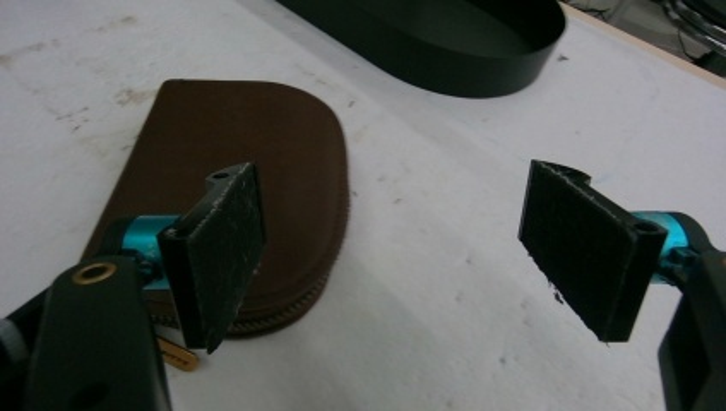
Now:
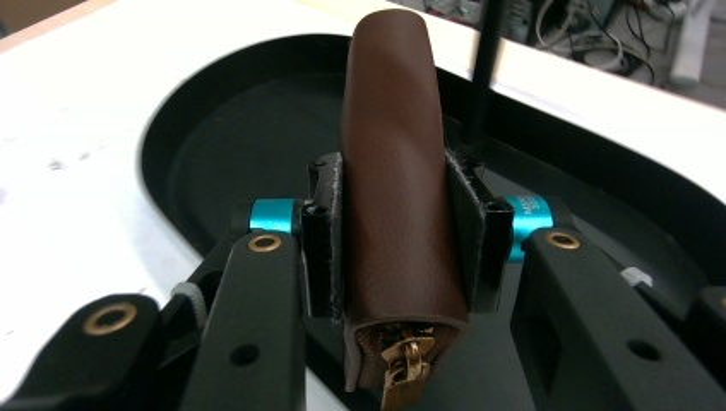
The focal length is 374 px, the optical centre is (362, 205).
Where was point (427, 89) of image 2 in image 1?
out of view
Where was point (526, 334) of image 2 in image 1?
on the gripper
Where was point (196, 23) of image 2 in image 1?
out of view
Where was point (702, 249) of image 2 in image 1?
[531, 17]
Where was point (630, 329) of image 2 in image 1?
on the gripper
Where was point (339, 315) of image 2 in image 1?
on the gripper
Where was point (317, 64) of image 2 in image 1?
out of view
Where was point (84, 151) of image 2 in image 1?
out of view
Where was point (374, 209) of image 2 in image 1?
out of view
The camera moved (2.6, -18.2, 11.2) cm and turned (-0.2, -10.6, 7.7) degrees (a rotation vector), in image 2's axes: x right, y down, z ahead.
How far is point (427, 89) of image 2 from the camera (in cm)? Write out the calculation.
Same point in image 1: out of view, so can't triangulate
Depth: about 12.1 cm
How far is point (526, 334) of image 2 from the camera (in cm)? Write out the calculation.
Same point in image 1: it moves with the camera, so can't triangulate
Depth: about 7.6 cm
